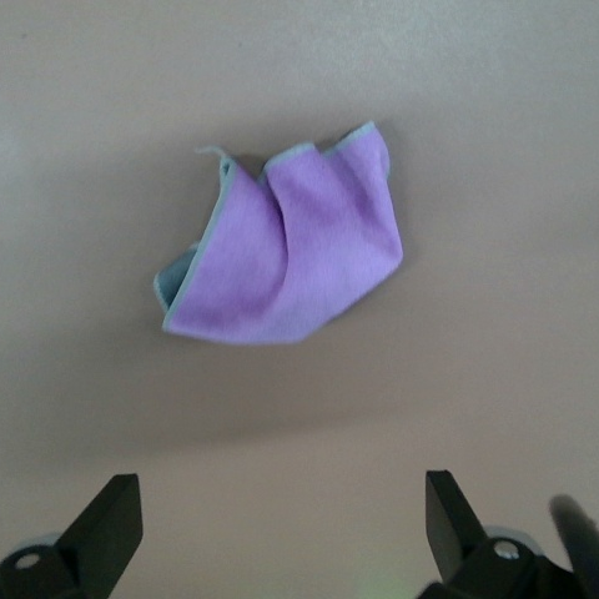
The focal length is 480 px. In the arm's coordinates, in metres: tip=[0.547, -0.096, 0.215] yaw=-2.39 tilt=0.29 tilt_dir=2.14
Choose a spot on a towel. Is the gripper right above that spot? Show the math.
Towel: pixel (301, 237)
Where the gripper would land: (312, 273)
Error right in the image ~ -0.008 m
Error up in the image ~ 0.027 m
Image right, in the arm's axes = (cos(yaw), sin(yaw)) = (cos(-2.39), sin(-2.39)) = (-0.731, -0.683)
Image up, in the arm's axes = (-sin(yaw), cos(yaw)) = (0.683, -0.731)
Move = error right * image right + error up * image up = -0.008 * (-0.731, -0.683) + 0.027 * (0.683, -0.731) = (0.024, -0.014) m
Goal = tip + move = (0.547, -0.096) + (0.024, -0.014) = (0.571, -0.110) m
Length of the move = sqrt(0.024**2 + (-0.014)**2) = 0.028 m
Lined up (within 0.02 m)? 0.028 >= 0.02, so no
